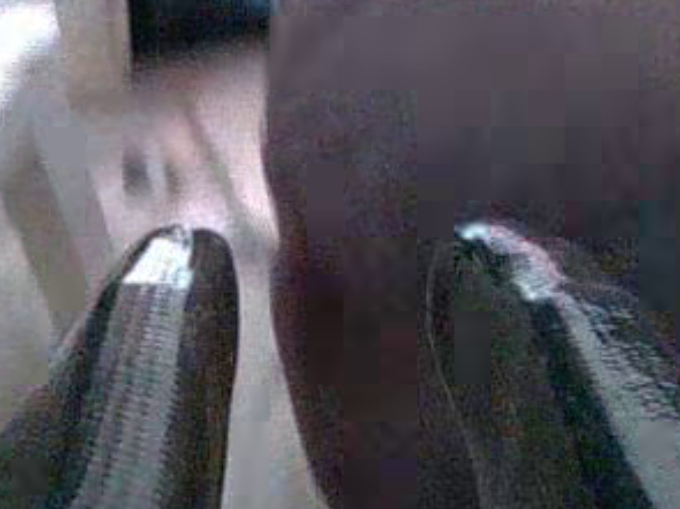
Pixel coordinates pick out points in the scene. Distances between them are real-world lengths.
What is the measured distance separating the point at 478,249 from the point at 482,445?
0.019 meters

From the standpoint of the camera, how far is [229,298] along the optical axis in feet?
0.319

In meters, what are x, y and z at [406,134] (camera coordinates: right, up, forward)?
(0.015, 0.027, 0.212)

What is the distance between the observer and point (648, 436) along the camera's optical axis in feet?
0.213

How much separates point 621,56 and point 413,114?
0.046 m

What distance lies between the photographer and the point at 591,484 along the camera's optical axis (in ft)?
0.215

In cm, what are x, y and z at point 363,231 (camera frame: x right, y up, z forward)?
(0.5, 0.6, 22.2)

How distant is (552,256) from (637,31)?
0.135 m

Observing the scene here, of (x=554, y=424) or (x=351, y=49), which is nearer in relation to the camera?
(x=554, y=424)

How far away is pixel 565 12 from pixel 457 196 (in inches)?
1.88

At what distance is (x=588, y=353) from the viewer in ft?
0.235

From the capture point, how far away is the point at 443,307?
0.358 feet

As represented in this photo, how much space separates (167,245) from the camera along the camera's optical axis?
8.7 cm

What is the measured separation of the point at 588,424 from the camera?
0.067 metres

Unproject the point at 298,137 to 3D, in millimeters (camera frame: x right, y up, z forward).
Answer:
(-11, 29, 226)

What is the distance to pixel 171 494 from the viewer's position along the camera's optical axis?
0.062 meters

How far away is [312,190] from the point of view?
225mm

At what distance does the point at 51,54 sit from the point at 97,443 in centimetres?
54.5

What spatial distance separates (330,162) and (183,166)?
2.408 ft
